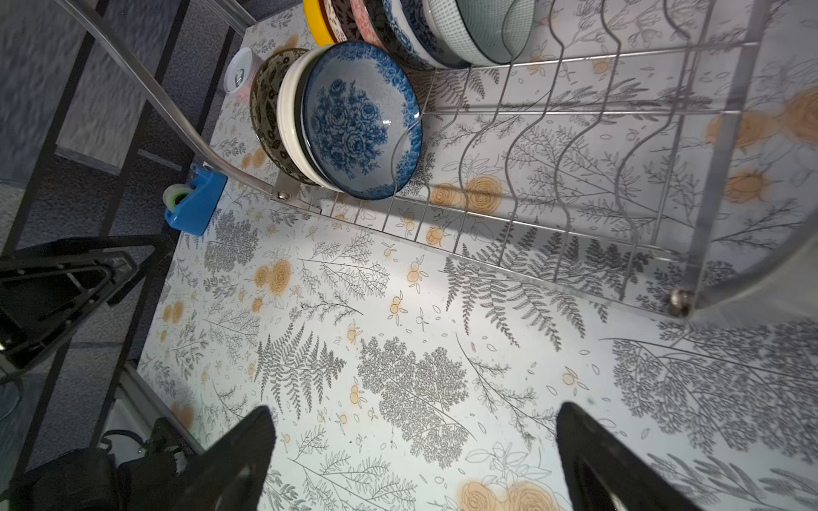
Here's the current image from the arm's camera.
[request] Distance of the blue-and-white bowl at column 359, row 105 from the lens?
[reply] Approximately 284 millimetres
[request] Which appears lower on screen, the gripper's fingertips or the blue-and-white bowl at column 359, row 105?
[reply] The gripper's fingertips
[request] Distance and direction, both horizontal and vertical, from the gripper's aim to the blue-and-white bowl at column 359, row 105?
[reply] Left: 56 millimetres / up: 88 millimetres
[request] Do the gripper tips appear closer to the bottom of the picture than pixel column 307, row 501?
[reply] No
